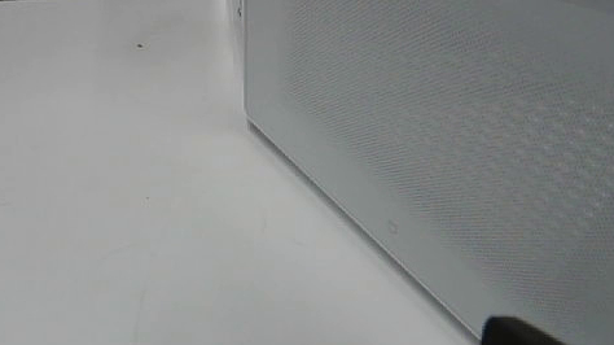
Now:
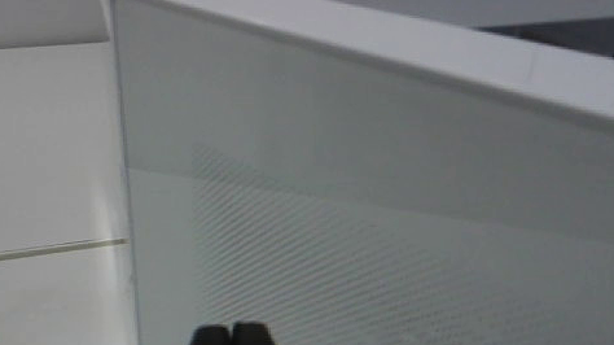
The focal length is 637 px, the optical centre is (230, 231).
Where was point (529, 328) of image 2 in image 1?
out of view
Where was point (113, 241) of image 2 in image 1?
out of view
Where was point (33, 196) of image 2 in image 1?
out of view
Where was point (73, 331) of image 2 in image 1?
[196, 47]
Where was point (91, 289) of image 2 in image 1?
[210, 20]
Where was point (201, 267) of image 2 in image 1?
out of view
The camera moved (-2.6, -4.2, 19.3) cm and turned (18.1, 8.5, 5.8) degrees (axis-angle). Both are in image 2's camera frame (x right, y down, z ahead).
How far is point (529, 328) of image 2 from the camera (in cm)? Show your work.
Same point in image 1: out of view, so can't triangulate
Estimated depth: about 15.2 cm
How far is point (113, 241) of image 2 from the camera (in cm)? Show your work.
Same point in image 1: out of view, so can't triangulate
Estimated depth: about 57.5 cm
